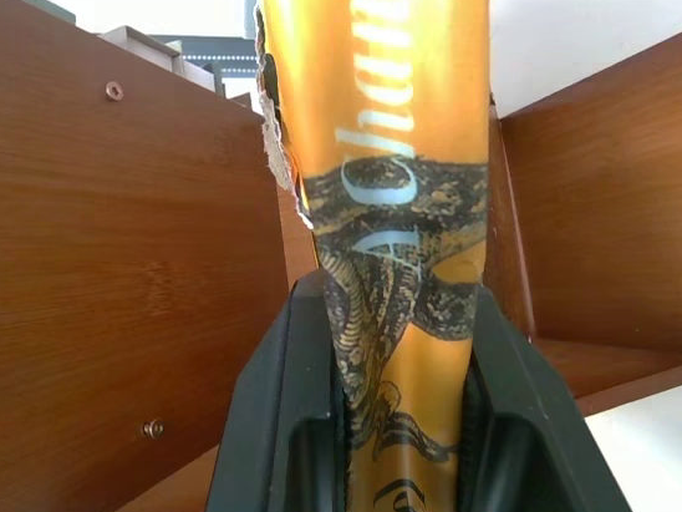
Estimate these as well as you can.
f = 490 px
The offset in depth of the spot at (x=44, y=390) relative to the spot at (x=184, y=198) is -7.6cm.
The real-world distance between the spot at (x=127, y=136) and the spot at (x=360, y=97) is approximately 16.9cm.
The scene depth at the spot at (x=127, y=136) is 19.7cm.
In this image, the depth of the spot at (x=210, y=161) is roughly 24.5cm.
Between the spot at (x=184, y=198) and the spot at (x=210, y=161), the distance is 3.2cm.
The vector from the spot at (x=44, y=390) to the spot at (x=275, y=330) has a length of 11.1cm.
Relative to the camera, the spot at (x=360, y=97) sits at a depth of 5.7cm.
